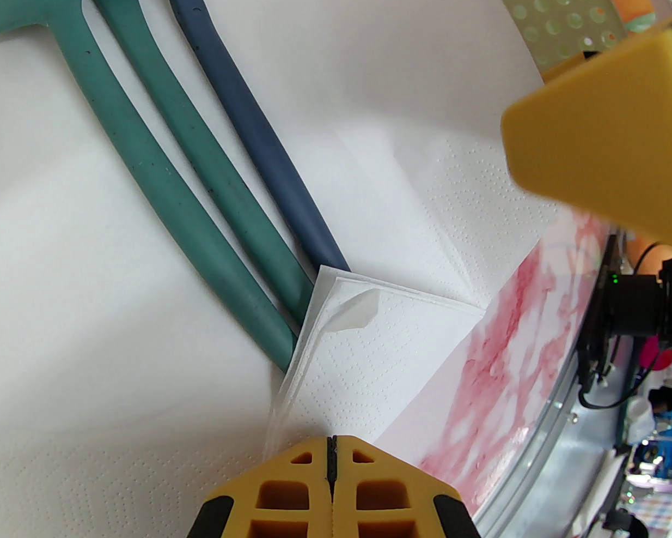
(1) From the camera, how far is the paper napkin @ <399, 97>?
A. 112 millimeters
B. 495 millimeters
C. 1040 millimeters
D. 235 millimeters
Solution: A
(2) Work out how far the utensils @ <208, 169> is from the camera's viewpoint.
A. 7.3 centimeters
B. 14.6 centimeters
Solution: A
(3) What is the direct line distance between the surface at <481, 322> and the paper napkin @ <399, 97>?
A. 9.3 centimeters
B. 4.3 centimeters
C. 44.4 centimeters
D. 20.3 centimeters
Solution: A
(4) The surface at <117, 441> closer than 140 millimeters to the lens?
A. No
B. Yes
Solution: B
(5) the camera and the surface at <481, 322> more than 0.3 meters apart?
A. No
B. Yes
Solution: A
